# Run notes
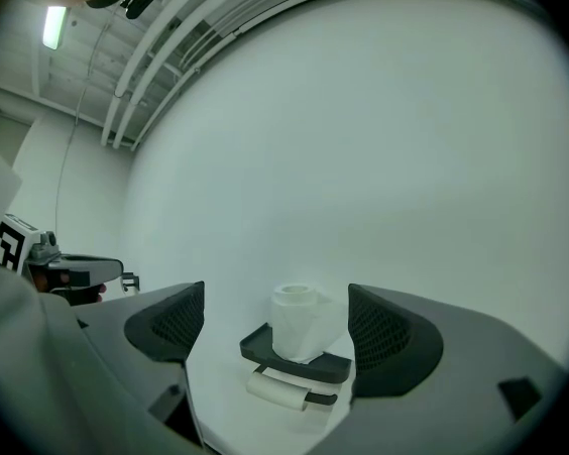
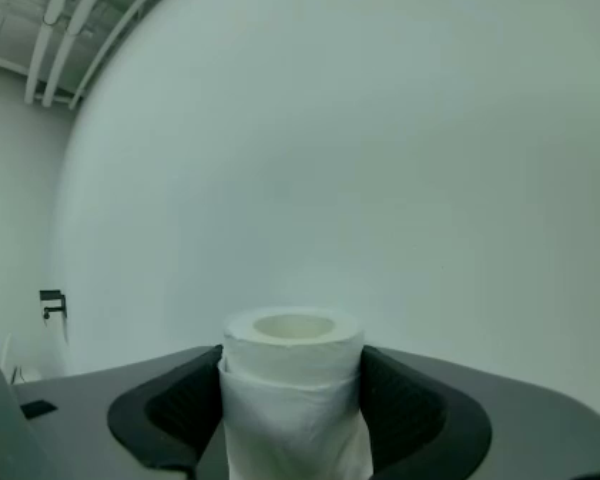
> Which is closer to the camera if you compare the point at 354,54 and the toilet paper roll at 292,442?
The toilet paper roll at 292,442.
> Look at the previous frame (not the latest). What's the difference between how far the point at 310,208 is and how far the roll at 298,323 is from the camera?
Approximately 7 cm.
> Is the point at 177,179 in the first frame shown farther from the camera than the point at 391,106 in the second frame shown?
Yep.
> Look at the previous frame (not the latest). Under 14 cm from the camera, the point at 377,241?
Nope.
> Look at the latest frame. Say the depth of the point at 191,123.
Approximately 23 cm.
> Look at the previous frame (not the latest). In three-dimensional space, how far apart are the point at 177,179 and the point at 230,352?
Approximately 66 cm.
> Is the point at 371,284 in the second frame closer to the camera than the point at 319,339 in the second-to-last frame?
Yep.
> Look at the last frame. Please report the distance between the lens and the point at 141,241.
Approximately 25 cm.
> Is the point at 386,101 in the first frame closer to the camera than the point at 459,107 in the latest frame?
Nope.
